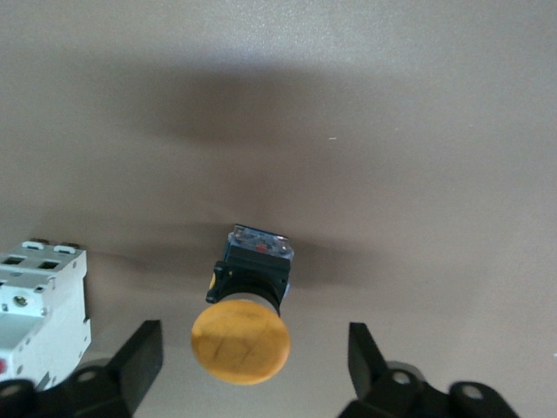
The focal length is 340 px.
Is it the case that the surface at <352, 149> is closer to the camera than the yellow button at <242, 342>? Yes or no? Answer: no
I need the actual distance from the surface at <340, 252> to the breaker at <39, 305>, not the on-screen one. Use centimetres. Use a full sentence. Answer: The distance of the surface at <340, 252> from the breaker at <39, 305> is about 15.9 cm.
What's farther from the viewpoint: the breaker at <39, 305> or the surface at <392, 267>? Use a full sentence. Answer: Comparing the surface at <392, 267> and the breaker at <39, 305>, the more distant object is the surface at <392, 267>.
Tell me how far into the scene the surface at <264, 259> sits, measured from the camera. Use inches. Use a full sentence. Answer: The camera is separated from the surface at <264, 259> by 6.7 in.
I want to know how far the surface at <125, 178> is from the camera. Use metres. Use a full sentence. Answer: Along the camera's viewing axis, the surface at <125, 178> is 0.181 m out.
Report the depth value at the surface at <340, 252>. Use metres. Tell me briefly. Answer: The depth of the surface at <340, 252> is 0.204 m.
